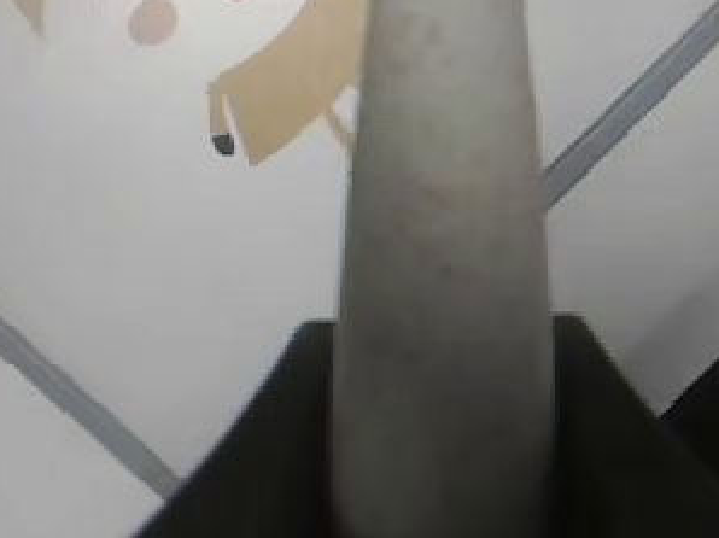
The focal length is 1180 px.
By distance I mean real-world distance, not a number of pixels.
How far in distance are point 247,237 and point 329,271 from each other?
0.02 metres

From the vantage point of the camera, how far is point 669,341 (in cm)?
32.3

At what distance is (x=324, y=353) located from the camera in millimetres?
108

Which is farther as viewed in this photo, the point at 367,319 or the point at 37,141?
the point at 37,141

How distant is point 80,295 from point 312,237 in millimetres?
64

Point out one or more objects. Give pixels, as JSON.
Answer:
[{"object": "knife", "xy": [449, 114]}]

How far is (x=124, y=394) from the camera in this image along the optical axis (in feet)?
1.09

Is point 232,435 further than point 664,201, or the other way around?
point 664,201

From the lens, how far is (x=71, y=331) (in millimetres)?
329

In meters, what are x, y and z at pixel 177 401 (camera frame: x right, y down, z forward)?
(-0.049, 0.035, 0.330)

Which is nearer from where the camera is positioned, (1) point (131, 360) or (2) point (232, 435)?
(2) point (232, 435)

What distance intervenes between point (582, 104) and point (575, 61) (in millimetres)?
12

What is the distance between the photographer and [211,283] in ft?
1.06

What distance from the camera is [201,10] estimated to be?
30.7 cm

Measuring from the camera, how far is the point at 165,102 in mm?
313

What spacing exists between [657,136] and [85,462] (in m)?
0.18

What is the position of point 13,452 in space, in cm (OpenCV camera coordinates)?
(-9.4, 4.9, 34.1)

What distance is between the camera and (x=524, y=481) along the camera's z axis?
86 millimetres
